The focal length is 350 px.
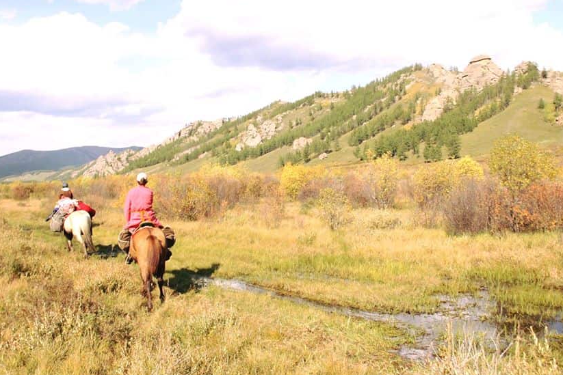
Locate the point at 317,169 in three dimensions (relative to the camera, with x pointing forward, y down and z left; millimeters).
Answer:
(48923, -2466, -5042)

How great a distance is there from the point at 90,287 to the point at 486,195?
1819 cm

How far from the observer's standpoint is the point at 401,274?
497 inches

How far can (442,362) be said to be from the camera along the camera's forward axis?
3.50 metres

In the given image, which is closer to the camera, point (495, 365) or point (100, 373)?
point (495, 365)

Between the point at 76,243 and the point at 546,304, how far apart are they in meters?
20.3

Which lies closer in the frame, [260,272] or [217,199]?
[260,272]

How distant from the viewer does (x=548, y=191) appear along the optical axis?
16485 millimetres

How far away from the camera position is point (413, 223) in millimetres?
21587

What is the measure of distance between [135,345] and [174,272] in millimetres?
8513

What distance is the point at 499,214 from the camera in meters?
17.2

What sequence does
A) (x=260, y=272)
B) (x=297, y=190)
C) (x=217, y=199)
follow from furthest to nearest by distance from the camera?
(x=297, y=190) > (x=217, y=199) > (x=260, y=272)

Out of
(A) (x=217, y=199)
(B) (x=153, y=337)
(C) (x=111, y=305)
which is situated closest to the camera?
(B) (x=153, y=337)

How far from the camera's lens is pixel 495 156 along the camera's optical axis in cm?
2140

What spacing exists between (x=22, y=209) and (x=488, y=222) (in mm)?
44518

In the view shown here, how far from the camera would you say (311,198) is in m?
39.8

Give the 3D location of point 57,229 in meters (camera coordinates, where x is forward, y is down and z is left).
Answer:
(15.78, 1.87, 9.91)

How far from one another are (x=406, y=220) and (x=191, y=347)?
19131mm

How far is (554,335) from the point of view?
7.49 meters

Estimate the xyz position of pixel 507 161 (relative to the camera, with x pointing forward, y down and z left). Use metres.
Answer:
(20.58, -1.55, -13.66)

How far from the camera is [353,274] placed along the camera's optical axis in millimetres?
13222

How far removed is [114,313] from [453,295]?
952 centimetres

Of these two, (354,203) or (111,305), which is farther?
(354,203)
